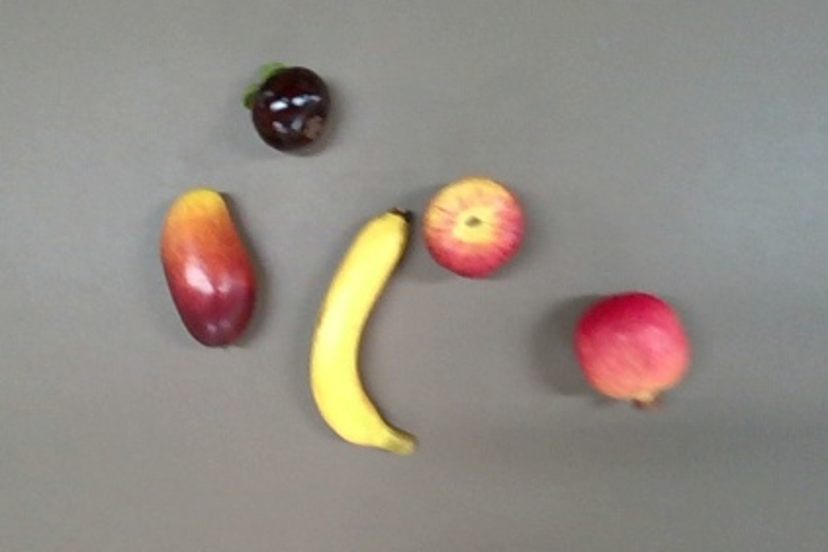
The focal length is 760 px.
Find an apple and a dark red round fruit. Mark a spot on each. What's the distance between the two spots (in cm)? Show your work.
Apple: at (474, 218), depth ≈ 53.2 cm
Dark red round fruit: at (290, 100), depth ≈ 54.9 cm
Offset across the image ≈ 15.7 cm
Depth offset = 54.9 - 53.2 = 1.7 cm
Total distance = √(offset across the image² + depth offset²) = √(15.7² + 1.7²) = 15.8 cm
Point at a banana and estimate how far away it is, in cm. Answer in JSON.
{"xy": [378, 247], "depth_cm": 57.0}
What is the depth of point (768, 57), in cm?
54.9
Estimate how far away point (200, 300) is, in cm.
57.6
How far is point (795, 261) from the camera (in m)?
0.567
